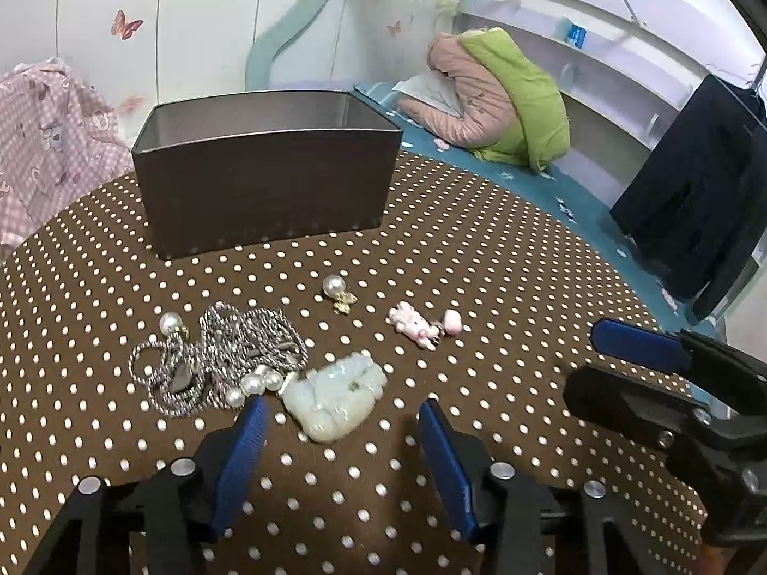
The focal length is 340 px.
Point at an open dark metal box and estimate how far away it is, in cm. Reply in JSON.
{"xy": [266, 182], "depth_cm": 15.9}
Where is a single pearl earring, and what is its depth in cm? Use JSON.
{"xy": [335, 291], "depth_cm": 16.3}
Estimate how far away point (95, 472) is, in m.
0.096
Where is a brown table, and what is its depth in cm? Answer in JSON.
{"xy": [479, 274], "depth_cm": 19.8}
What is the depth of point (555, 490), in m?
0.064
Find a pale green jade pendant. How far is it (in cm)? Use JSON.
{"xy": [335, 400], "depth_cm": 12.5}
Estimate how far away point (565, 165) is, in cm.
123.1
